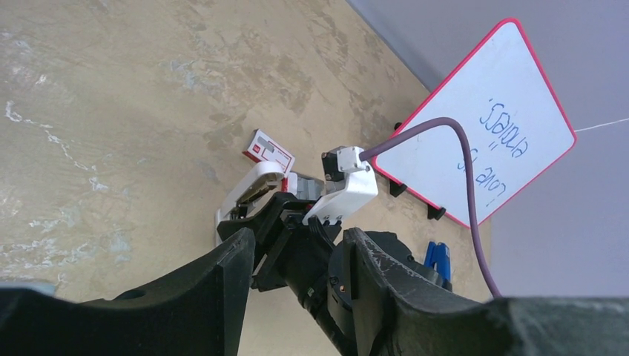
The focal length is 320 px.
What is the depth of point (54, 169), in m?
0.288
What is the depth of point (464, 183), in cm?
65.3
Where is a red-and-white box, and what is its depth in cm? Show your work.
Location: (265, 150)
Edge pixels: (251, 141), (291, 168)
Size in the image = sqrt((291 - 251)^2 + (168 - 141)^2) = 48 px
True size: about 6.7 cm
Depth = focal length * true size / size in the image = 320 * 6.7 / 48 = 44.7 cm
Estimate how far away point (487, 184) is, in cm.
68.0
